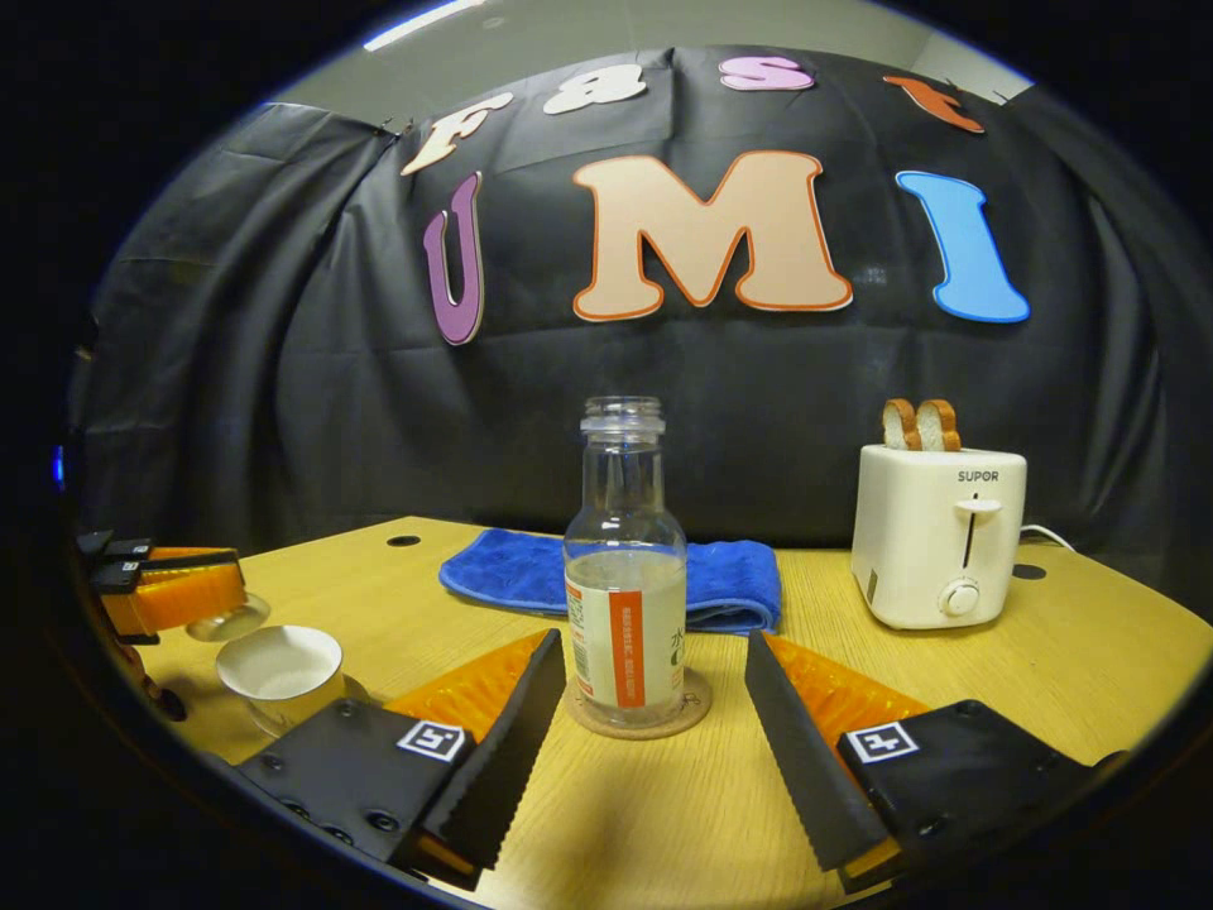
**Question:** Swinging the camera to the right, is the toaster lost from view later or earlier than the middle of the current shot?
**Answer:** later

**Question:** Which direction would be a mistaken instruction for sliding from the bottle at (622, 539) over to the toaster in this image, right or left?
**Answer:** left

